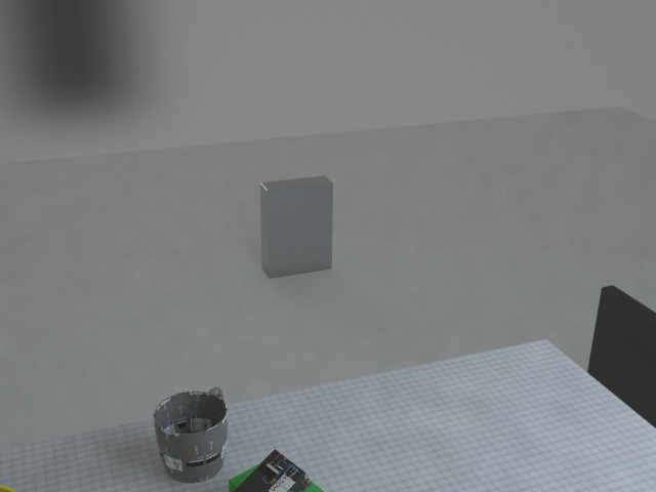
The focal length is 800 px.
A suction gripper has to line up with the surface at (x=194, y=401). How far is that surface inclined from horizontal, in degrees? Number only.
89
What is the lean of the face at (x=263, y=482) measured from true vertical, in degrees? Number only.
65
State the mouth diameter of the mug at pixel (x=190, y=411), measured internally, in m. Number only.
0.08
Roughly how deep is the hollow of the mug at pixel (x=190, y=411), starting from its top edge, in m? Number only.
0.07
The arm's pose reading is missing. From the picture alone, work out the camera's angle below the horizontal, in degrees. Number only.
24
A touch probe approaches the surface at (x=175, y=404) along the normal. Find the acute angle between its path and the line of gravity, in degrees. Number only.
89
